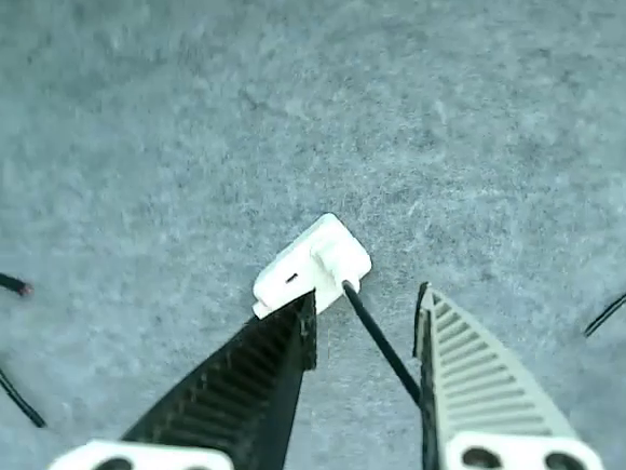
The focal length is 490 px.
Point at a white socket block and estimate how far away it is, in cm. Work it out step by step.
Position in the image: (313, 264)
Opposite edges: (283, 251), (330, 304)
Span in pixels = √((330 − 283)² + (304 − 251)²) = 71 px
True span ≈ 3.2 cm
Distance from the camera = focal length × true span ÷ span in pixels = 490 × 3.2 ÷ 71 = 22.1 cm
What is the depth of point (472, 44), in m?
0.206
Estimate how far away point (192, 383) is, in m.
0.093
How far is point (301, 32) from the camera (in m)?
0.202
